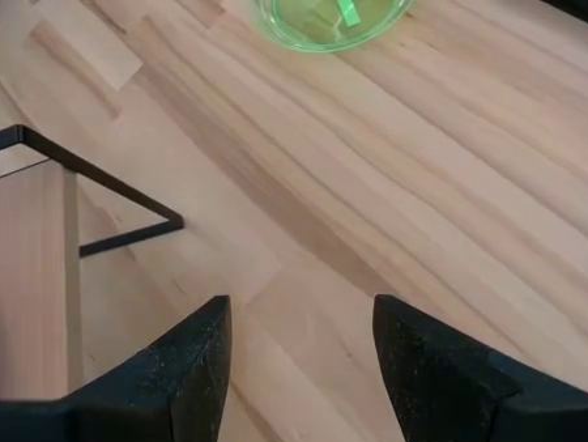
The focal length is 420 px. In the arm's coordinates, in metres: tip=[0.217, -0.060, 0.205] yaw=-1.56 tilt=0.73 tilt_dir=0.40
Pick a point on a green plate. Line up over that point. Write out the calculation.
Green plate: at (312, 25)
Spot straight below the gripper: (378, 351)
Gap right in the picture: about -0.038 m
Gap up in the picture: about 0.299 m
Picture right, in the arm's axes = (cos(yaw), sin(yaw)) = (cos(-1.56), sin(-1.56)) = (0.011, -1.000)
Picture up, in the arm's axes = (-sin(yaw), cos(yaw)) = (1.000, 0.011)
Move = gap right * picture right + gap up * picture up = -0.038 * (0.011, -1.000) + 0.299 * (1.000, 0.011) = (0.299, 0.041) m
Goal = tip + move = (0.217, -0.060) + (0.299, 0.041) = (0.516, -0.019) m
Distance to move = sqrt(0.299^2 + 0.041^2) = 0.302 m
Already lined up (within 0.02 m)? 0.302 >= 0.02, so no
